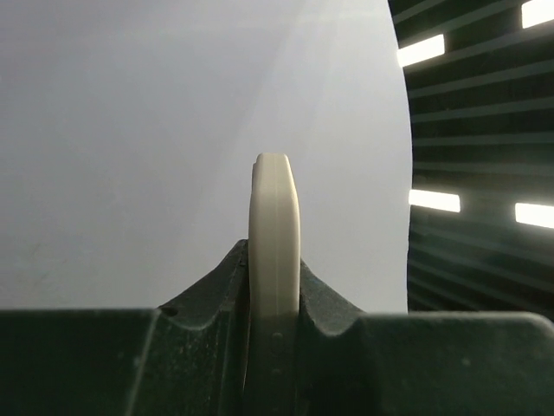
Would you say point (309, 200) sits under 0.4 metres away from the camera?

no

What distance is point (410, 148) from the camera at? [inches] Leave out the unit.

30.2

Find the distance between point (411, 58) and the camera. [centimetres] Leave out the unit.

270.9

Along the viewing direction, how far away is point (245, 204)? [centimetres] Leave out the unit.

64.7

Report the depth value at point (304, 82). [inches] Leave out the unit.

25.5

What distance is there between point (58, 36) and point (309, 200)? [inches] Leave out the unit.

20.1

